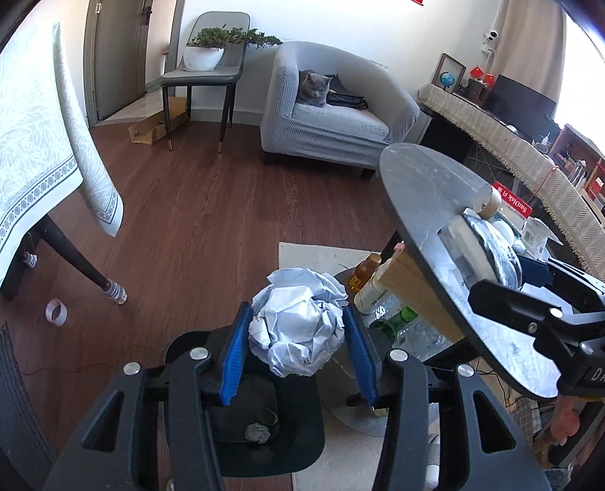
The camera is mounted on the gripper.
Any open black trash bin in view? True or false?
true
Need depth of the surface at 370,422 from the camera. (Unit: cm) Round it.
around 39 centimetres
Of the two, the surface at 376,101 and the surface at 186,403, which is closest to the camera?
the surface at 186,403
Point to a small grey wad, then give the depth in cm. It may not be in the frame, in which case answer none.
257,433, 40 centimetres
